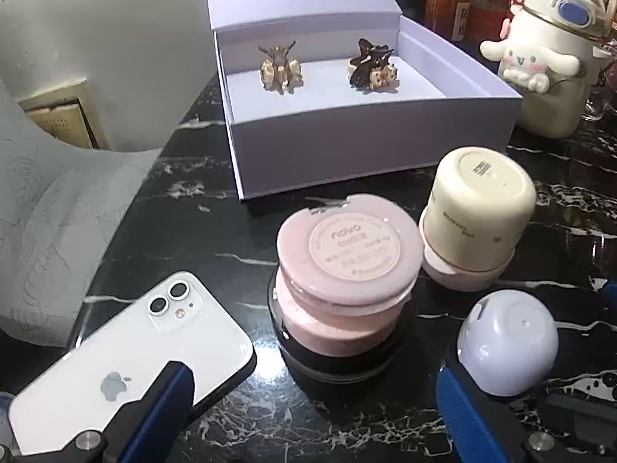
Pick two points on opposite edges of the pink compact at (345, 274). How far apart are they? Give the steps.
True size ≈ 8.1 cm
Edges: (330, 381), (357, 194)
Apparent size = √((357 − 330)² + (381 − 194)²) = 189 px
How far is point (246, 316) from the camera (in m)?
0.191
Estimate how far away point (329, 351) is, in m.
0.136
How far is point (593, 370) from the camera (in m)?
0.162
